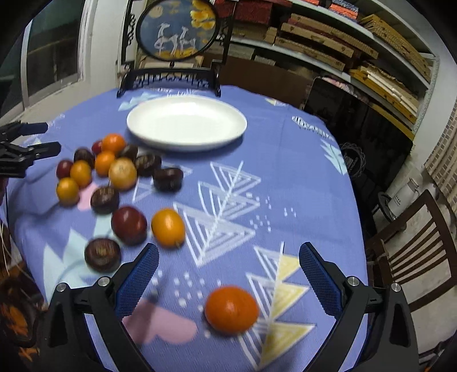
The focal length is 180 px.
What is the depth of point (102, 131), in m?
0.303
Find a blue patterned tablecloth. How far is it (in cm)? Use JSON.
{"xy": [286, 177], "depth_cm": 29.8}
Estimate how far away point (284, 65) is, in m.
1.008
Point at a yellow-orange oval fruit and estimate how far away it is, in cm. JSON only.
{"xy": [168, 227], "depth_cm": 16.2}
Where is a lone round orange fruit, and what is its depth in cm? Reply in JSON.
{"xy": [231, 310], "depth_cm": 11.0}
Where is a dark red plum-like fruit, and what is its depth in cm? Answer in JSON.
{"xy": [128, 225], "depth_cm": 14.9}
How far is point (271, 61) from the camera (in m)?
1.008
